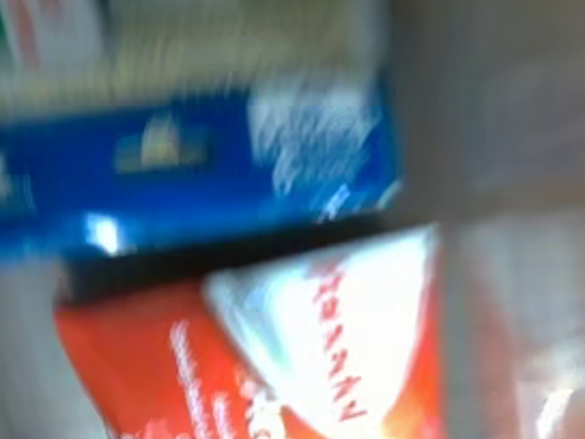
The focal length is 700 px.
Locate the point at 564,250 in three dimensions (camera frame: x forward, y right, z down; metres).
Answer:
(0.206, 0.082, 0.009)

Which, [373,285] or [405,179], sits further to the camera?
[405,179]

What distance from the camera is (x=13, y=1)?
4.85 inches

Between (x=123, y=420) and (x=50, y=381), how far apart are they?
0.044m

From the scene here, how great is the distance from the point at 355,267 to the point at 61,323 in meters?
0.066

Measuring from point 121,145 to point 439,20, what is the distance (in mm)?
95

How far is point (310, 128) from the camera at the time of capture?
155 mm

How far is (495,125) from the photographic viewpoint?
19.8cm

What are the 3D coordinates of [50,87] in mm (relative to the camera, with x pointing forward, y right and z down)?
(141, -47, -25)

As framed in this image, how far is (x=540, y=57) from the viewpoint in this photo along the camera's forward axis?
198 millimetres

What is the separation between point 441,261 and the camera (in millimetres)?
201

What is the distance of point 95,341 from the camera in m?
0.153

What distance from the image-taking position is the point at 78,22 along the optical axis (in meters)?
0.127

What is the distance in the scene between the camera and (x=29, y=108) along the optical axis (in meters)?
0.144

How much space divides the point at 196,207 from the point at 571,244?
11.8 centimetres

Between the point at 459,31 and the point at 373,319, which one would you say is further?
the point at 459,31

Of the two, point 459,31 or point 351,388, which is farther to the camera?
point 459,31

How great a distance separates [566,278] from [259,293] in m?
0.105

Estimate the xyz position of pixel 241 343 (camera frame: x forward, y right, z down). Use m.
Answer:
(0.155, -0.011, 0.028)

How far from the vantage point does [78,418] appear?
190mm

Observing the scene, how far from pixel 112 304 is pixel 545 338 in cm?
13.0
